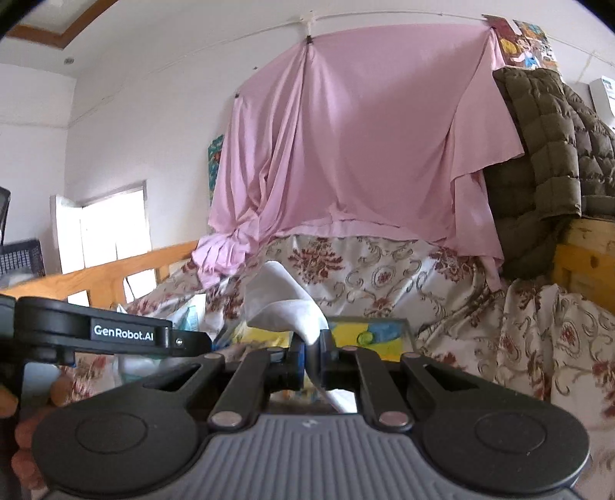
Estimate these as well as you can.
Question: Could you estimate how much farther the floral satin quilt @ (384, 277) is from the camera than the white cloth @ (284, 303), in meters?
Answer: The gap is 0.529 m.

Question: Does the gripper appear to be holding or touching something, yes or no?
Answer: Yes

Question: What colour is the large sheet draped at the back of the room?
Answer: Pink

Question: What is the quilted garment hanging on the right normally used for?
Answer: Keeping warm

